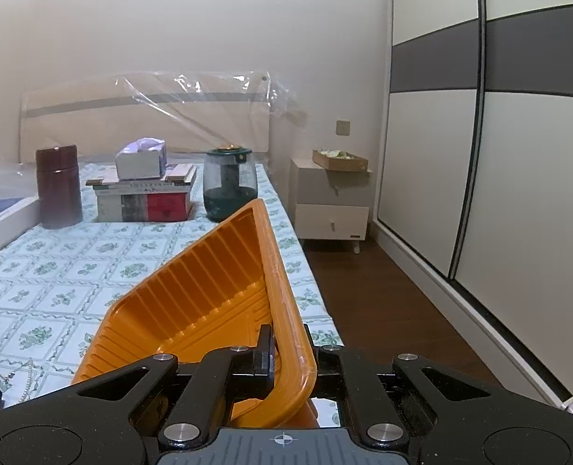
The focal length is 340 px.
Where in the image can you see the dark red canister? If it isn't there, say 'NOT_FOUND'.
59,186
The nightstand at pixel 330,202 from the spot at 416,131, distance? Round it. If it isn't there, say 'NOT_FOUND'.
~0.58 metres
